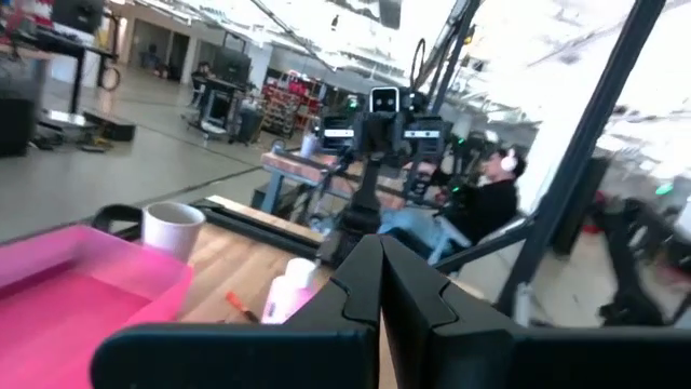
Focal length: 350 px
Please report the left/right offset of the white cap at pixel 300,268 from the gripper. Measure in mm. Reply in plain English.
62 mm to the left or so.
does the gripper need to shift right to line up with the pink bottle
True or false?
False.
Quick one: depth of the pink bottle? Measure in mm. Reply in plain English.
It's roughly 370 mm from the lens.
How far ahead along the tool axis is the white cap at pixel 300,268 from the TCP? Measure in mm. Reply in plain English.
233 mm.
